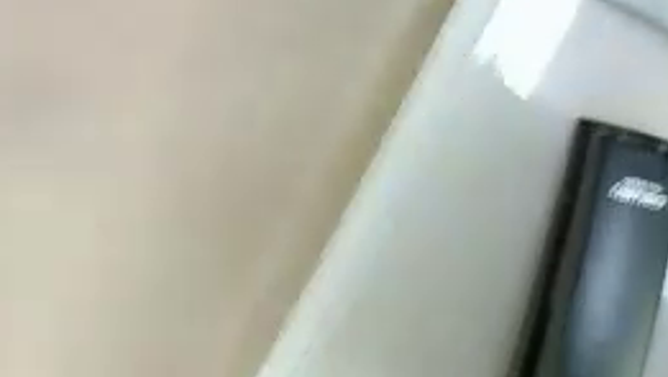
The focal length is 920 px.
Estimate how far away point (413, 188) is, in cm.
30.2
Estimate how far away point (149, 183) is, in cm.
30.6
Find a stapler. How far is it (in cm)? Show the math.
Location: (595, 319)
Edges: (531, 300), (652, 334)
Apparent size = sqrt((652 - 531)^2 + (334 - 300)^2) = 126 px
Physical size ≈ 4.2 cm
Depth = focal length * physical size / apparent size = 920 * 4.2 / 126 = 30.7 cm
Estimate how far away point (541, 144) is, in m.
0.30
